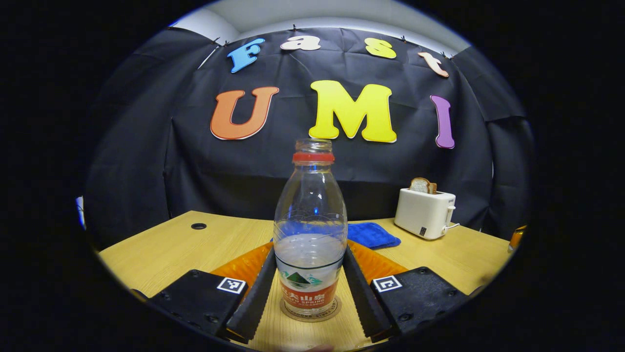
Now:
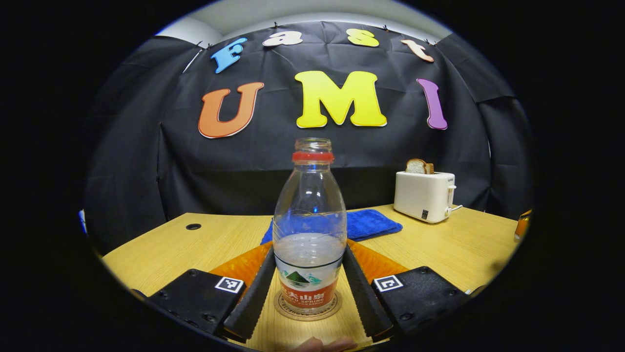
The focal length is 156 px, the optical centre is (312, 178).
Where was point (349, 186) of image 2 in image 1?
[354, 199]
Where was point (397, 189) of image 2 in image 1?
[399, 206]
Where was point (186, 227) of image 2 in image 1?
[191, 226]
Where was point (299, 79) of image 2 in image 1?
[315, 88]
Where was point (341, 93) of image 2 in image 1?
[354, 106]
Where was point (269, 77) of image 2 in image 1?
[284, 82]
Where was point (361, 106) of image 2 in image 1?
[373, 121]
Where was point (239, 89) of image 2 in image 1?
[254, 92]
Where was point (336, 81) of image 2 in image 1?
[351, 93]
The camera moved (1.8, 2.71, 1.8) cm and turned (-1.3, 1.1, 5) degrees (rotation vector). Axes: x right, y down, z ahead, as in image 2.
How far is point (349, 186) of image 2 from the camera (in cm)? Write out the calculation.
Match in image 1: (354, 199)
Lens distortion: small
With the camera's turn undone = (354, 199) rotated by (1.3, -1.1, -5) degrees = (352, 192)
Parallax in y = 192 - 186 = 6 px, too small to triangulate
Estimated depth ≈ 56.4 cm
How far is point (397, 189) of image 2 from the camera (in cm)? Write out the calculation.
Match in image 1: (399, 206)
Lens distortion: too large to triangulate
Estimated depth ≈ 51.8 cm
